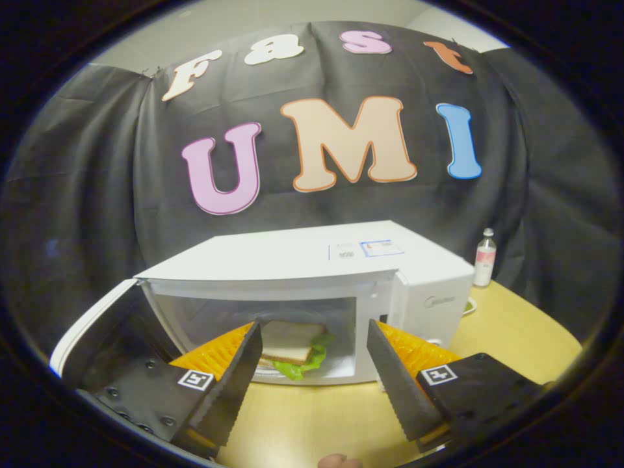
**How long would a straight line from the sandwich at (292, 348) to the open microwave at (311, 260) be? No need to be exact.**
7 inches.

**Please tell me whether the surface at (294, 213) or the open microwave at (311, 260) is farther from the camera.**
The surface at (294, 213).

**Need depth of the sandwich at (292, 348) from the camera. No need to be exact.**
11 inches.

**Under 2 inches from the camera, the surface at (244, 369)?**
Nope.

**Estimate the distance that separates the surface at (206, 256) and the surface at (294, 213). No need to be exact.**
13 inches.

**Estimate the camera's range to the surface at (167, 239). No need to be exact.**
27 inches.

